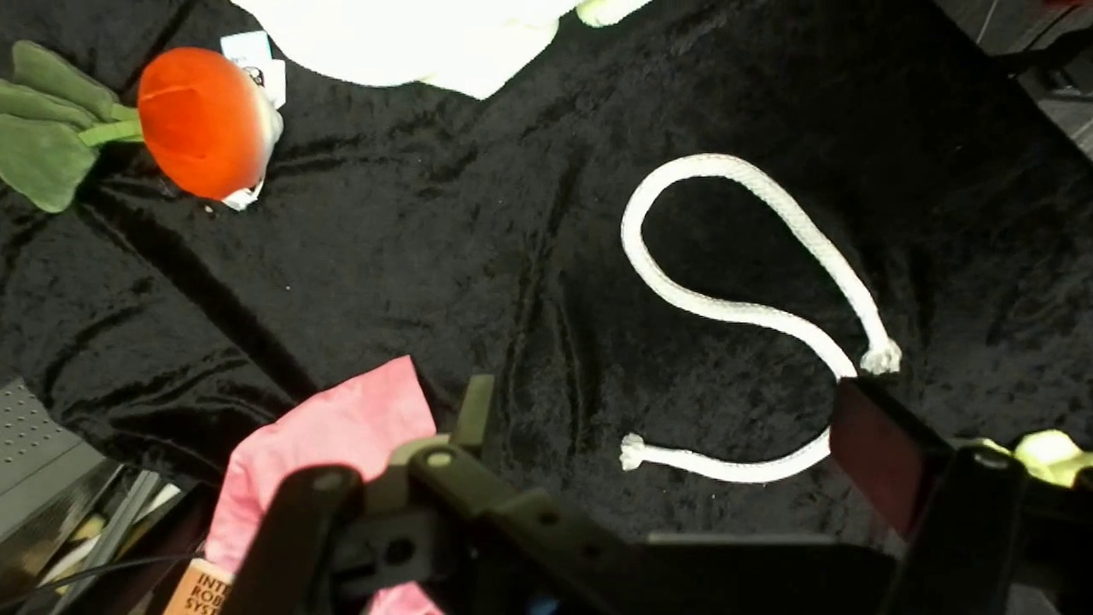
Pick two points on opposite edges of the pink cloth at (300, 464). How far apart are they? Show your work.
Actual size ≈ 16.6 cm
Endpoints: (212, 524), (418, 385)
Apparent size = √((418 - 212)² + (524 - 385)²) = 249 px
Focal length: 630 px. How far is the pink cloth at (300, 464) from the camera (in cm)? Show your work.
Depth = focal length · actual size / apparent size = 630 · 16.6 / 249 = 42.0 cm
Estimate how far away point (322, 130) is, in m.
0.420
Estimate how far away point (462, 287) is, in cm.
44.6
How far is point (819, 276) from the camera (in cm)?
42.9
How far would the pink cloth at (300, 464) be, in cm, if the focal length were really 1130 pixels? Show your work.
Depth = focal length · actual size / apparent size = 1130 · 16.6 / 249 = 75.3 cm
